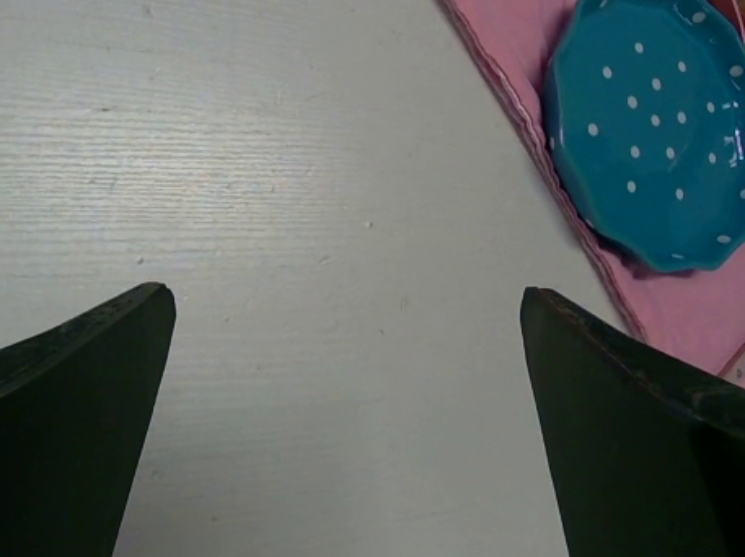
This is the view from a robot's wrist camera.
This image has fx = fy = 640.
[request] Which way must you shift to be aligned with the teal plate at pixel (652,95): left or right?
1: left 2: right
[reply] 2: right
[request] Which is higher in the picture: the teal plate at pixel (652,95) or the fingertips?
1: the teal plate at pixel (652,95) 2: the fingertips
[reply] 1: the teal plate at pixel (652,95)
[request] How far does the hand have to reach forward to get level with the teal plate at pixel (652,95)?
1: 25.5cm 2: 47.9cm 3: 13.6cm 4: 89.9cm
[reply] 1: 25.5cm
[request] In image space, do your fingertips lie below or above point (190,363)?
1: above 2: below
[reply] 1: above
